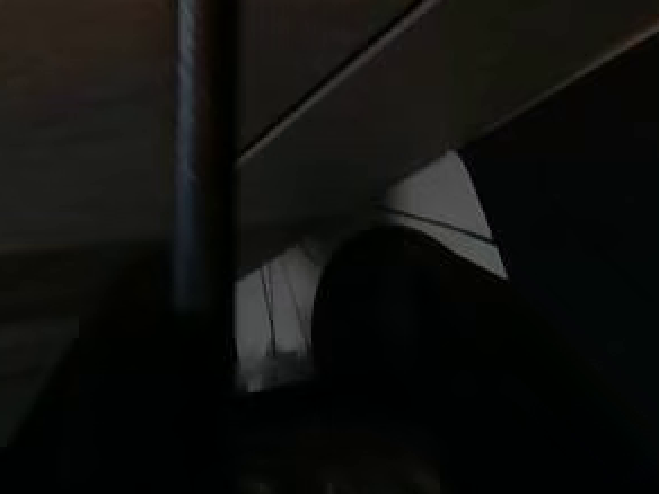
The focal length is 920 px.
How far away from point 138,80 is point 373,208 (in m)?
0.560

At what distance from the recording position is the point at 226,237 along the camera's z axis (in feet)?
0.329

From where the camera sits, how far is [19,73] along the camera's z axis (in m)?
0.404

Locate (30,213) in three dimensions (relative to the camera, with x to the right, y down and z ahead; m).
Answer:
(-0.206, -0.023, 0.606)

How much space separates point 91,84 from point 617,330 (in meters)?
0.553

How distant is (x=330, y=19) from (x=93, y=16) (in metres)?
0.136

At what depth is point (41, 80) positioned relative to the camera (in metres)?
0.419

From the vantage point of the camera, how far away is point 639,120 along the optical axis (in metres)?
0.754

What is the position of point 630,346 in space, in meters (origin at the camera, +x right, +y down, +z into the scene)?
(0.253, 0.081, 0.817)

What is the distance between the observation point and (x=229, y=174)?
0.325ft

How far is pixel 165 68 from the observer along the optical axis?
45.0 cm

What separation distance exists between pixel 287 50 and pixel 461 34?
126 millimetres

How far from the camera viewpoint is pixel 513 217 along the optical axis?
0.890 meters

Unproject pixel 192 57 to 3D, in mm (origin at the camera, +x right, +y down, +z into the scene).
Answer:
(-16, -22, 104)

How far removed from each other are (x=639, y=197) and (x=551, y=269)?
123 millimetres

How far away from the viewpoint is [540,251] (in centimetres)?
87.3

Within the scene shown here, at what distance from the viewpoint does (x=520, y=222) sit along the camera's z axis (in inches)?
34.76

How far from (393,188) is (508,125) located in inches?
5.77
